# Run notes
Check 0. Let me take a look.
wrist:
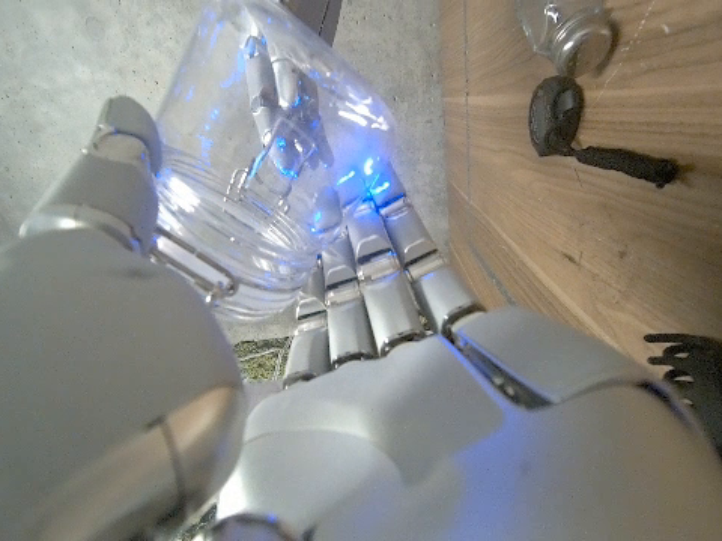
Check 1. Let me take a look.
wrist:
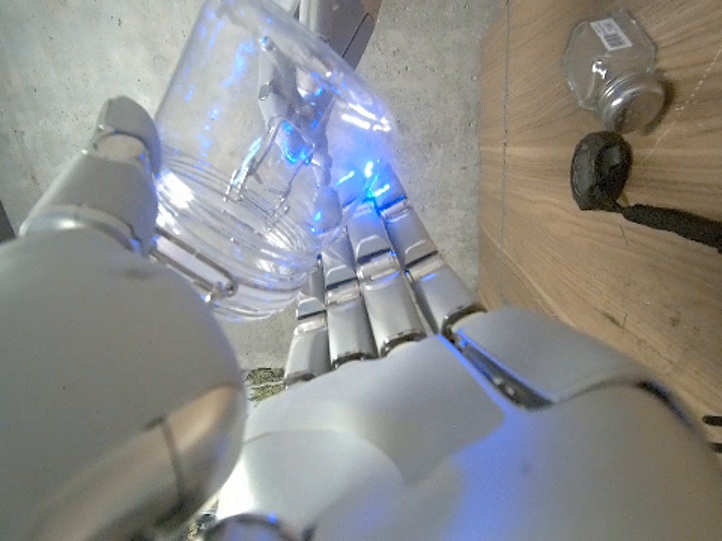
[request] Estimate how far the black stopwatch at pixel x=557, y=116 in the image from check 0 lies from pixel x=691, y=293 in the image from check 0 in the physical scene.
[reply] Roughly 0.16 meters
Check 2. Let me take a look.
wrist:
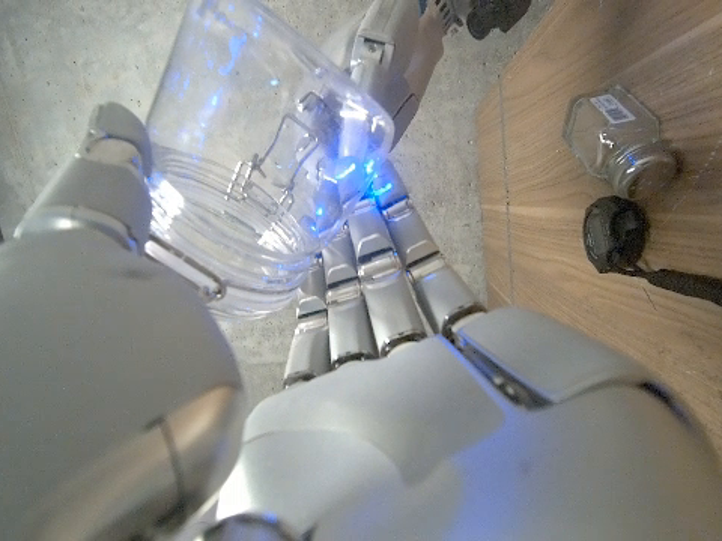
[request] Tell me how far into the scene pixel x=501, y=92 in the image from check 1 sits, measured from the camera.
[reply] Roughly 0.65 meters
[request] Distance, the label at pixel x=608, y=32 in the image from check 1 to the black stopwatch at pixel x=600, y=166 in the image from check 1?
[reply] Roughly 0.09 meters
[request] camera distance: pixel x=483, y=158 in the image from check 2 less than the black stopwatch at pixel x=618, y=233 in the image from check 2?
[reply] No
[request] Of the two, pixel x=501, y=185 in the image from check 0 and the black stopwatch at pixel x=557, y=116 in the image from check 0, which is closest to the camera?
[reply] The black stopwatch at pixel x=557, y=116 in the image from check 0
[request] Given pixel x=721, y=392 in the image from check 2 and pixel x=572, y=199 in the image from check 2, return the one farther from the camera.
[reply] Pixel x=572, y=199 in the image from check 2
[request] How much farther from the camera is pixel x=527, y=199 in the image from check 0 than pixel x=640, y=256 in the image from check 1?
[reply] 0.13 meters
